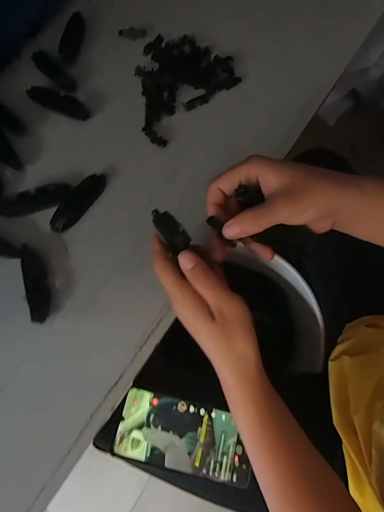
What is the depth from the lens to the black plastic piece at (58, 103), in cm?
36.9
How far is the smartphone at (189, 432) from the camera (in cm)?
36.2
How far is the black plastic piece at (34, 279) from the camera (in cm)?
30.4
